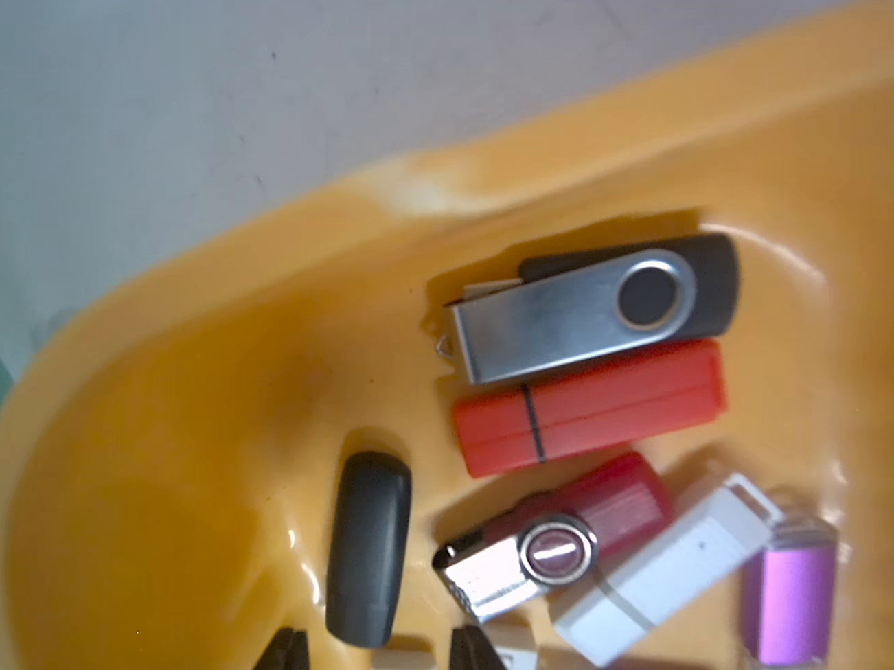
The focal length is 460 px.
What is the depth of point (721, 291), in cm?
8.7
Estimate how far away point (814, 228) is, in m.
0.089
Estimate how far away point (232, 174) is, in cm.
10.4
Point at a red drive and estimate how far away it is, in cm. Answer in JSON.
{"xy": [651, 394], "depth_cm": 9.6}
